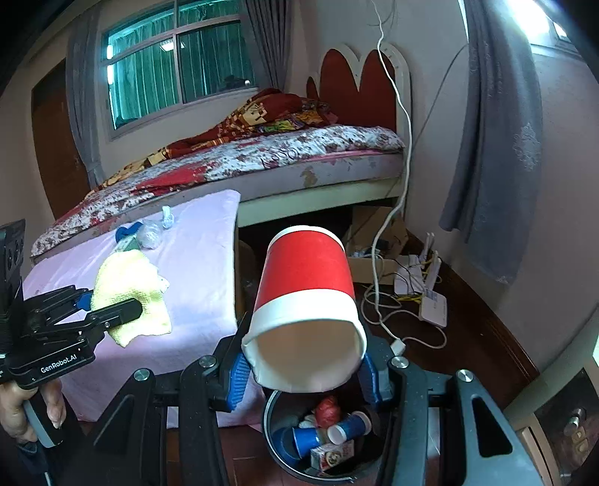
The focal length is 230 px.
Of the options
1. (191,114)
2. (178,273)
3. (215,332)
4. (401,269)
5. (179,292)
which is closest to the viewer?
(215,332)

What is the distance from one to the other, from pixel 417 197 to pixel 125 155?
2396 mm

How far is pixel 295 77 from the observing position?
1.624 metres

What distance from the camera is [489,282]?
0.596 meters

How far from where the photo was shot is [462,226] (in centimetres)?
54.5

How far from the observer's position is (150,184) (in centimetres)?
65.8

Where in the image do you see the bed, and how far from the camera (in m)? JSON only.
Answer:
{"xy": [285, 157], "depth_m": 0.738}

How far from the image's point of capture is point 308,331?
9.5 centimetres

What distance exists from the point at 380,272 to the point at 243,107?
1625mm

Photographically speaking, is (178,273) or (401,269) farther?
(401,269)

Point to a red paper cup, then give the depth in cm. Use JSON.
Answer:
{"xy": [305, 314], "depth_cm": 7.5}

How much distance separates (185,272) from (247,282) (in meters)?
0.479

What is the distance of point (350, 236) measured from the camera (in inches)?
40.28

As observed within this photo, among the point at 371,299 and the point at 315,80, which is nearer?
the point at 371,299

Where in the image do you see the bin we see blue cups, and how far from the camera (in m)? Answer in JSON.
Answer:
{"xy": [300, 439], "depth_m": 0.397}

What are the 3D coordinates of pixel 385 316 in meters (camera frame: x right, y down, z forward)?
(0.289, 0.200, 0.745)

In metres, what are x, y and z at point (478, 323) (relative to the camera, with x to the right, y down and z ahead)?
(0.636, 0.233, 0.629)

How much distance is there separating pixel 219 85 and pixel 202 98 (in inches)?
8.90

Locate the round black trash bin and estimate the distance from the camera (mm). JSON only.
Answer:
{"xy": [273, 445], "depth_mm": 285}

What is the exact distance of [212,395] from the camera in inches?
2.45

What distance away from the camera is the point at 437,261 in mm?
713
